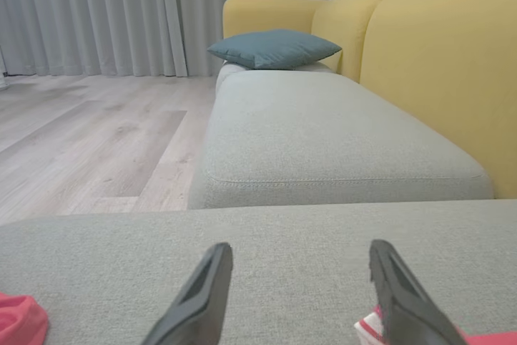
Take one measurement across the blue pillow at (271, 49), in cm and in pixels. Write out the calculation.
True size ≈ 65.0 cm
Edge pixels: (208, 49), (340, 49)
Size in the image = 340 - 208 = 132 px
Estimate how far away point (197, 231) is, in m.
0.363
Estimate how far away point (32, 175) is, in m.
1.338
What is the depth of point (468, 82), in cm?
77.9
